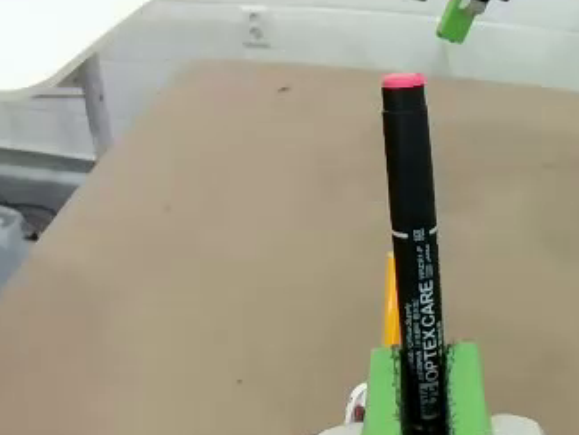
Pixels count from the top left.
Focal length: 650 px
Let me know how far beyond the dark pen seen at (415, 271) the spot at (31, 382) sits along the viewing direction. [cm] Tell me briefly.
I'd say 27.4 centimetres.
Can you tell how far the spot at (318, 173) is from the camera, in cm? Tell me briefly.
The depth is 56.0 centimetres.
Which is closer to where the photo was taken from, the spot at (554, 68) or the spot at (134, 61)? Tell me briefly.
That would be the spot at (554, 68).
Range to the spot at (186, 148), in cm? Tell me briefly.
Depth: 59.8 centimetres.
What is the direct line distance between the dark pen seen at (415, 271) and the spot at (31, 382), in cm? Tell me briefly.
About 34.9 centimetres apart.
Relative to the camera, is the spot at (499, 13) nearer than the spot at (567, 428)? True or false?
False.
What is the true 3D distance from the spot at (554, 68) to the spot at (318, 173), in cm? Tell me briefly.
Around 120.6 centimetres.
